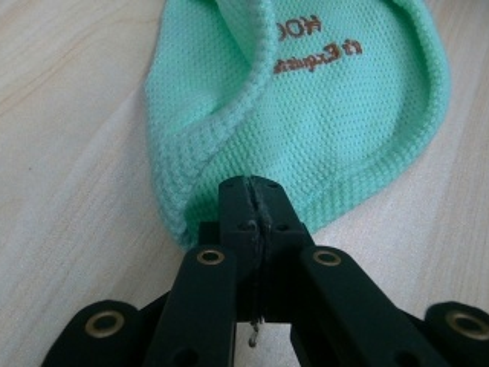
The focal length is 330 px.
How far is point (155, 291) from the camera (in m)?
0.103
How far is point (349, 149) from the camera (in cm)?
11.0
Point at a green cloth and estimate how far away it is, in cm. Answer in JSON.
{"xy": [298, 87], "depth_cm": 11.5}
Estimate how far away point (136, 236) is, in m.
0.108
